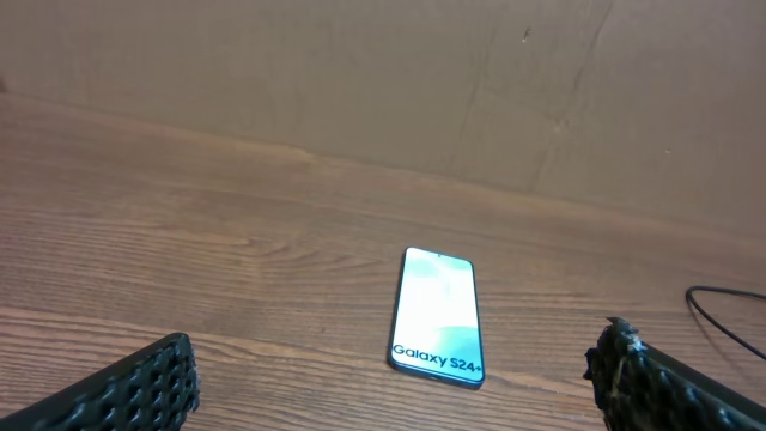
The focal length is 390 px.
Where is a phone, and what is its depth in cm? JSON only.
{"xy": [435, 346], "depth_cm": 30.4}
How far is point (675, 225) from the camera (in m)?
0.664
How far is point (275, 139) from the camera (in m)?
0.574
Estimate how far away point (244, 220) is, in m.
0.414
